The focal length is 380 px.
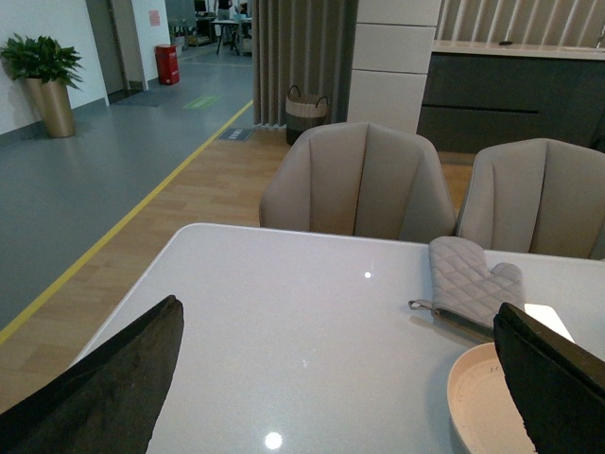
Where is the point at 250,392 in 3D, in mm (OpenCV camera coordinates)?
(-66, 204, 478)

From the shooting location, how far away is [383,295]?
64.5 centimetres

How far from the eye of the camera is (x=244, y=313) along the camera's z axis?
0.604m

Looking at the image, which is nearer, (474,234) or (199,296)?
(199,296)

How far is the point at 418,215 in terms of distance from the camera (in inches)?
34.63

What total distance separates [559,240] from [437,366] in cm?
56.7

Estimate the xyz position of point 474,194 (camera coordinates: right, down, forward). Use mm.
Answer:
(384, -84, 840)

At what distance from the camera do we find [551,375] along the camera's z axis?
7.9 cm

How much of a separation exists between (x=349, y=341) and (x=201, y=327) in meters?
0.224

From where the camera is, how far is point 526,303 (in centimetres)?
63.6

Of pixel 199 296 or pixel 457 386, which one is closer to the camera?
pixel 457 386

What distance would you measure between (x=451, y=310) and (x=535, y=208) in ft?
1.510

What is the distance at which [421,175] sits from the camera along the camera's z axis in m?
0.857

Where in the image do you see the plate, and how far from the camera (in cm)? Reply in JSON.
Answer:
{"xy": [482, 402], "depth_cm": 46.3}

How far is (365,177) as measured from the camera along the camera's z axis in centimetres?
90.4

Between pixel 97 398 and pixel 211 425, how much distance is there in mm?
427

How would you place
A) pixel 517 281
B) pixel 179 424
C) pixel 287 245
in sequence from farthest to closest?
pixel 287 245
pixel 517 281
pixel 179 424

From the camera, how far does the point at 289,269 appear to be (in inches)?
27.97
